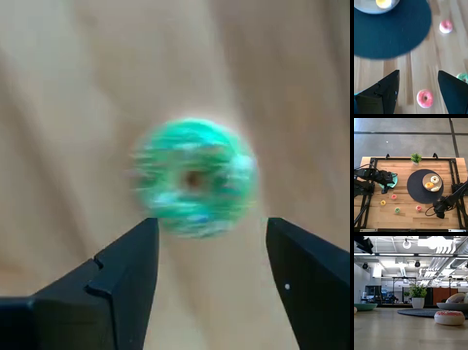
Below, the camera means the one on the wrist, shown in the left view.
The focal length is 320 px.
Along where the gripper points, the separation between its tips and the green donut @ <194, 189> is 23 millimetres.
